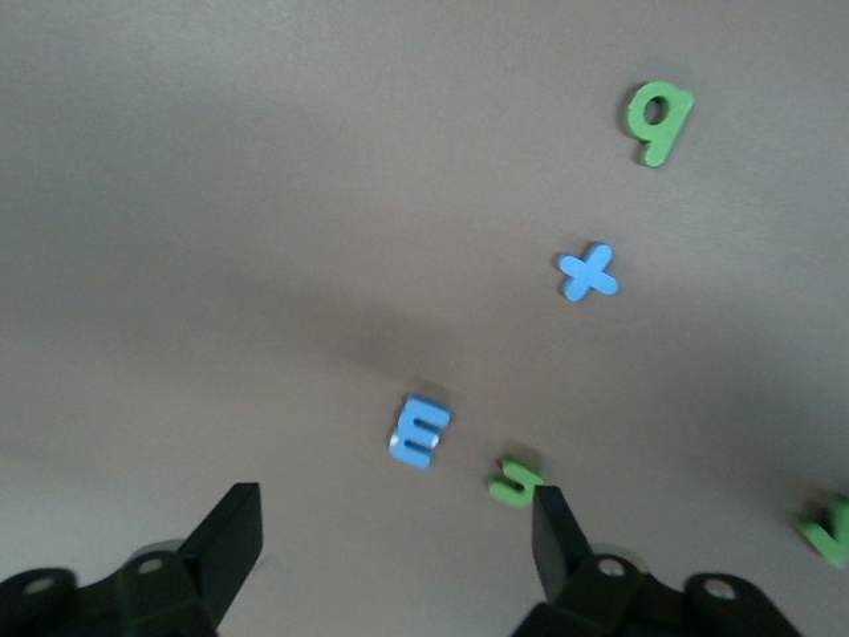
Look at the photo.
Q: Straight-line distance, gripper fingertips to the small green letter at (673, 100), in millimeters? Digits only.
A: 201
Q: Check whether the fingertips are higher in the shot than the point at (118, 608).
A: yes
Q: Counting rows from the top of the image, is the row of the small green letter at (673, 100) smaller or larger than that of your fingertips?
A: smaller
